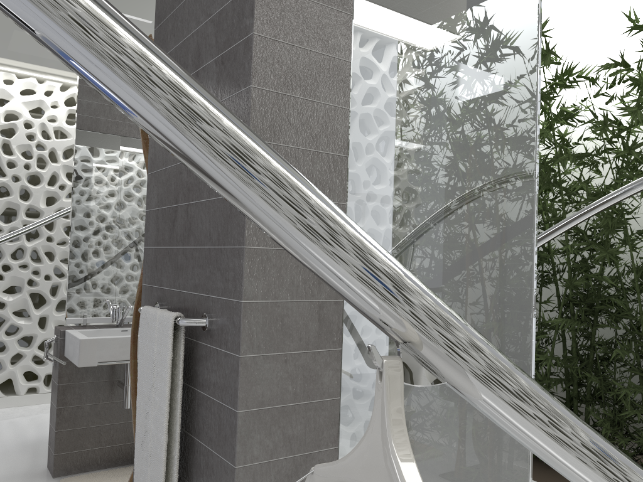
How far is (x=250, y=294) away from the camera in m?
1.37

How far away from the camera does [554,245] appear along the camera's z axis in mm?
5197

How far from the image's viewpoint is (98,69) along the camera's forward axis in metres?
0.42

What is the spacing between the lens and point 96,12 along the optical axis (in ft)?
1.34

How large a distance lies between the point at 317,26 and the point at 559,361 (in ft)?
11.8

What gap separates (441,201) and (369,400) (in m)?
0.66

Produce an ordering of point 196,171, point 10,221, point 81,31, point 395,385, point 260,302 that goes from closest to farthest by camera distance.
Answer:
point 81,31
point 196,171
point 395,385
point 260,302
point 10,221

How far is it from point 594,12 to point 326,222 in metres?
5.52

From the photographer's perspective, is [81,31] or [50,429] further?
[50,429]

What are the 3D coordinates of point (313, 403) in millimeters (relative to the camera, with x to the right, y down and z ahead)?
(-21, 432, 1475)

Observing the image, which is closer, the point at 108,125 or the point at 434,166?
the point at 434,166

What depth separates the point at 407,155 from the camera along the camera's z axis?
1681 mm

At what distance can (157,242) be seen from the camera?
74.8 inches

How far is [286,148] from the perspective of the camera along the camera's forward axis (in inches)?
56.5

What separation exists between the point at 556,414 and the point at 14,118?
6260mm

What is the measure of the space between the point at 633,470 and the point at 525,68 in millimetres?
1723

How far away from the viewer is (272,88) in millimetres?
1415

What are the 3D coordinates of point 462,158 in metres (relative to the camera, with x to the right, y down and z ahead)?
(0.46, -0.27, 1.82)

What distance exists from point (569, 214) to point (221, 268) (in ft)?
14.5

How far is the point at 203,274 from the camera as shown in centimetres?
156

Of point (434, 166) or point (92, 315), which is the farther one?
point (92, 315)

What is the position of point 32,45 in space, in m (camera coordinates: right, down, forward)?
(-2.56, -1.73, 4.94)

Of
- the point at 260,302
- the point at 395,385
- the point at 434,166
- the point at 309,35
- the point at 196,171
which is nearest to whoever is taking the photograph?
the point at 196,171
